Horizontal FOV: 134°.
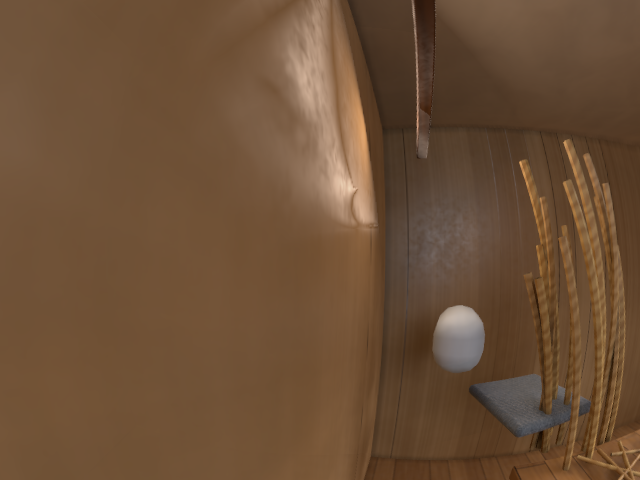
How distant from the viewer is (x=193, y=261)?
0.174 m

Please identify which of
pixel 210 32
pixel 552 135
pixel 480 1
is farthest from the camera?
pixel 552 135

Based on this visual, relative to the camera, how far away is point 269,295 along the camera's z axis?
0.278 meters

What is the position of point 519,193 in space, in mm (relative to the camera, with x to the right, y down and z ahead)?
(1369, -319, 1512)

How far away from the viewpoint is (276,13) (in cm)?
27.1

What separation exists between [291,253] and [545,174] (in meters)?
2.052

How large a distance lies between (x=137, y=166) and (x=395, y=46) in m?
1.357

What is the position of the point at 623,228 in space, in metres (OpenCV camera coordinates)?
(2.343, -0.089, 1.162)

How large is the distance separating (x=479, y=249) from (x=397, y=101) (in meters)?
1.078

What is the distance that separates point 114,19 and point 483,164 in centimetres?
201.6

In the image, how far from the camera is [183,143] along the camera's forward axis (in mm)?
160

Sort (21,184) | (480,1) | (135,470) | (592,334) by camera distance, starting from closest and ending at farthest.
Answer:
1. (21,184)
2. (135,470)
3. (480,1)
4. (592,334)

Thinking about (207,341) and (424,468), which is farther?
(424,468)

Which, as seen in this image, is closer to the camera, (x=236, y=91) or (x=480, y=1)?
(x=236, y=91)

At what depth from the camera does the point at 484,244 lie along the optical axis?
61.44 inches

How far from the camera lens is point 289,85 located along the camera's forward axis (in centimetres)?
32.1

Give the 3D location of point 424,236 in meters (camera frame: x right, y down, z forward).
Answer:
(0.681, -0.023, 1.695)

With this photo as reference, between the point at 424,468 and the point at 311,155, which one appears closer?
the point at 311,155

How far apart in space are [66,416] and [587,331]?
2393 millimetres

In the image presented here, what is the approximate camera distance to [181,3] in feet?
0.425

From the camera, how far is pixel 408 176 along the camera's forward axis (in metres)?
1.776

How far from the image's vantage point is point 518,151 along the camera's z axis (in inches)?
60.47

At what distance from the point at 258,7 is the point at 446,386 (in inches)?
78.77
